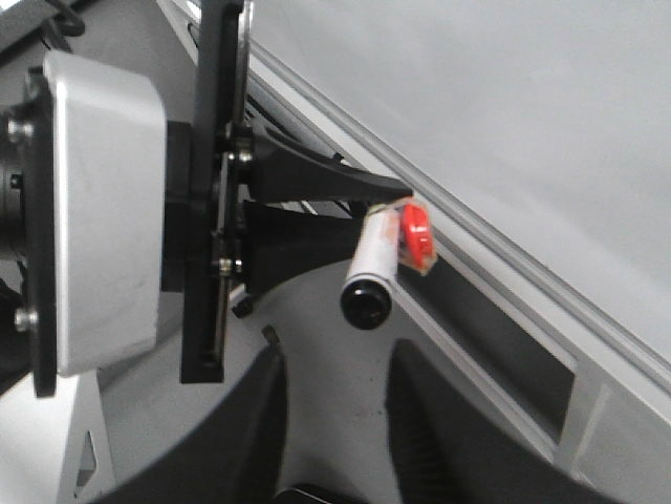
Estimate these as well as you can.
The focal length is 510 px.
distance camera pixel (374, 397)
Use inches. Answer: 43.9
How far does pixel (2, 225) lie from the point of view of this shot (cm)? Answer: 13.9
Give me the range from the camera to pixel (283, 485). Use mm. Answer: 1080
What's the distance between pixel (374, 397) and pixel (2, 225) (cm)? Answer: 104.8
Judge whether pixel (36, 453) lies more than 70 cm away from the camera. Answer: No
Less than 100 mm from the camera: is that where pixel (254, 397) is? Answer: Yes
